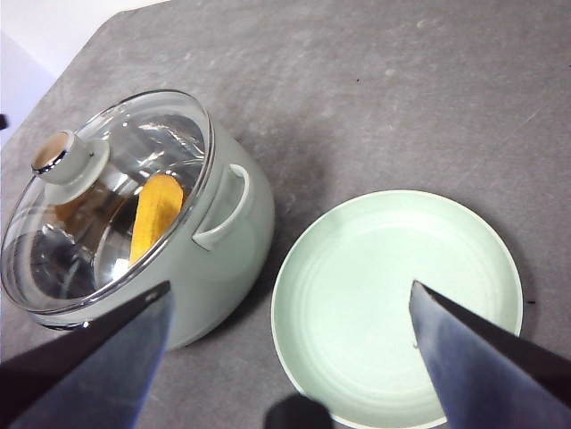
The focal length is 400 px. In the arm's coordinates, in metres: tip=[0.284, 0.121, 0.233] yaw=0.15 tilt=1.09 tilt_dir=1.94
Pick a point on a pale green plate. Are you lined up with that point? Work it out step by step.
Pale green plate: pixel (342, 326)
Spot straight below the gripper: (400, 423)
Error right in the picture ~ -0.038 m
Error up in the picture ~ 0.080 m
Picture right, in the arm's axes = (cos(yaw), sin(yaw)) = (cos(0.15), sin(0.15)) = (0.989, 0.149)
Picture up, in the arm's axes = (-sin(yaw), cos(yaw)) = (-0.149, 0.989)
Move = error right * picture right + error up * picture up = -0.038 * (0.989, 0.149) + 0.080 * (-0.149, 0.989) = (-0.050, 0.073) m
Target = tip + move = (0.284, 0.121) + (-0.050, 0.073) = (0.234, 0.194) m
Distance to move = sqrt((-0.050)**2 + 0.073**2) = 0.088 m
Lined up (within 0.02 m)? 0.088 >= 0.02, so no
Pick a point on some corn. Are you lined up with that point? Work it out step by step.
Corn: pixel (159, 205)
Spot straight below the gripper: (400, 423)
Error right in the picture ~ -0.200 m
Error up in the picture ~ 0.200 m
Picture right, in the arm's axes = (cos(yaw), sin(yaw)) = (cos(0.15), sin(0.15)) = (0.989, 0.149)
Picture up, in the arm's axes = (-sin(yaw), cos(yaw)) = (-0.149, 0.989)
Move = error right * picture right + error up * picture up = -0.200 * (0.989, 0.149) + 0.200 * (-0.149, 0.989) = (-0.228, 0.168) m
Target = tip + move = (0.284, 0.121) + (-0.228, 0.168) = (0.056, 0.289) m
Distance to move = sqrt((-0.228)**2 + 0.168**2) = 0.283 m
Lined up (within 0.02 m)? 0.283 >= 0.02, so no
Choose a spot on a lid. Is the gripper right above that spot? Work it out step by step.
Lid: pixel (66, 245)
Spot straight below the gripper: (400, 423)
Error right in the picture ~ -0.302 m
Error up in the picture ~ 0.170 m
Picture right, in the arm's axes = (cos(yaw), sin(yaw)) = (cos(0.15), sin(0.15)) = (0.989, 0.149)
Picture up, in the arm's axes = (-sin(yaw), cos(yaw)) = (-0.149, 0.989)
Move = error right * picture right + error up * picture up = -0.302 * (0.989, 0.149) + 0.170 * (-0.149, 0.989) = (-0.324, 0.123) m
Target = tip + move = (0.284, 0.121) + (-0.324, 0.123) = (-0.040, 0.244) m
Distance to move = sqrt((-0.324)**2 + 0.123**2) = 0.347 m
Lined up (within 0.02 m)? 0.347 >= 0.02, so no
